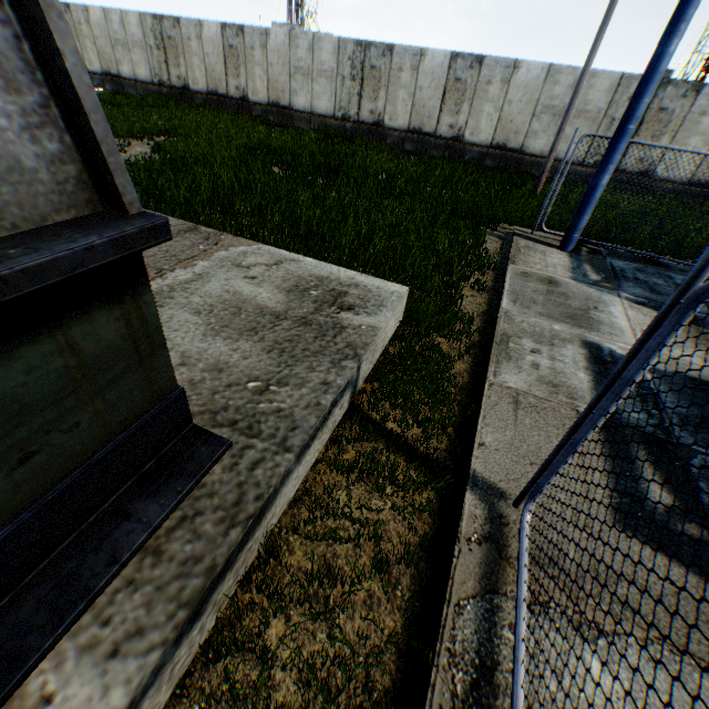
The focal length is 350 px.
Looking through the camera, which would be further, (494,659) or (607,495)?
(607,495)

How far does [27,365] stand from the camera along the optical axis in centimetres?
144

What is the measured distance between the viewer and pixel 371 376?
4105mm

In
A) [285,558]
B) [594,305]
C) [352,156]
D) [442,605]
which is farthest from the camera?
[352,156]

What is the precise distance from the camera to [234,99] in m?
18.2

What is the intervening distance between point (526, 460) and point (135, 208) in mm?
3508

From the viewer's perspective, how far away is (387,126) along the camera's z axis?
53.1 ft

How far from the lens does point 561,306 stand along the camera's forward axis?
19.2 ft

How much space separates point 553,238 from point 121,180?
944 cm

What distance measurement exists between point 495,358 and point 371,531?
279 centimetres

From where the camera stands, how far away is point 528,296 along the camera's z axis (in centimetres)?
600

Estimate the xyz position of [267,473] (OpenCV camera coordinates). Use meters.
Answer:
(-0.58, 0.79, 2.35)

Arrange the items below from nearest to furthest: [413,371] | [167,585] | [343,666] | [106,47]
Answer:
[167,585] → [343,666] → [413,371] → [106,47]

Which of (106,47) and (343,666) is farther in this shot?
(106,47)

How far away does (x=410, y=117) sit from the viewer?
1563 centimetres

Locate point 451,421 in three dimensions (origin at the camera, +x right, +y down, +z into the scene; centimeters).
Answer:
(100, 69, 366)

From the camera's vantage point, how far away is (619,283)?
6.92 metres

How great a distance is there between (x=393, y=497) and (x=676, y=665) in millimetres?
1991

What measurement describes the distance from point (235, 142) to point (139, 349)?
1338 centimetres

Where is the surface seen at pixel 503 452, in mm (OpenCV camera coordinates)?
(1406, 925, 3346)

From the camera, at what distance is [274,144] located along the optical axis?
13.1 meters

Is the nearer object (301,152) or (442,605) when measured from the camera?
(442,605)

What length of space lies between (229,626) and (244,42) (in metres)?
22.2
